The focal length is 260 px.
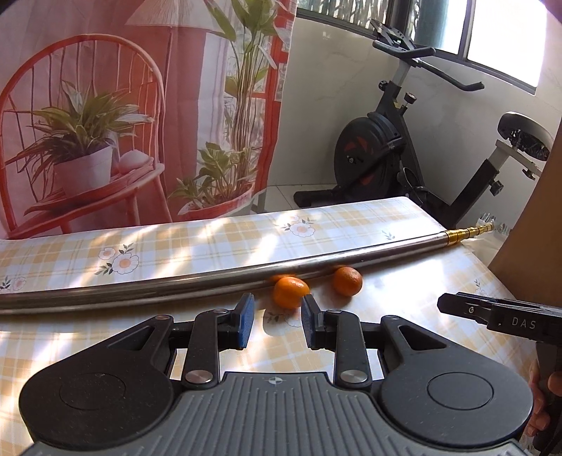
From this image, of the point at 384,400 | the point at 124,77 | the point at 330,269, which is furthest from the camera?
the point at 124,77

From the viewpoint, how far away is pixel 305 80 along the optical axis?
1.170 meters

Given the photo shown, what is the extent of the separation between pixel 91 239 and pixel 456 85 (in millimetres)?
1357

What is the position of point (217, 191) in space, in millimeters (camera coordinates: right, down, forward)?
(-190, -149, 838)

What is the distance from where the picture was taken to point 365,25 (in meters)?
1.113

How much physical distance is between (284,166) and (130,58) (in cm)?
110.4

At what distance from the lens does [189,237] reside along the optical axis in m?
0.363

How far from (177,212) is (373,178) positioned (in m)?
0.861

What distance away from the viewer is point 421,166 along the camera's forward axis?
1.129 meters

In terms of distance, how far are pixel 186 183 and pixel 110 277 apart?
49.3 centimetres

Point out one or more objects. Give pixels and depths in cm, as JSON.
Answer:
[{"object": "metal pole", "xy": [176, 288], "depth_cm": 25.9}]

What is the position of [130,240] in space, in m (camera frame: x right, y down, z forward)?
(-0.210, 0.005, 0.339)

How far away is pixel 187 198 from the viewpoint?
0.751 meters

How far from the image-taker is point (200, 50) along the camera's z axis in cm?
50.3

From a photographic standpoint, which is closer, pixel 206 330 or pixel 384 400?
pixel 384 400

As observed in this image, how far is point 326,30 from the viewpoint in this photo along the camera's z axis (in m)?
1.022

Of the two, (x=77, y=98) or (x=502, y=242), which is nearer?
(x=77, y=98)

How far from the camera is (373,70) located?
120.2cm
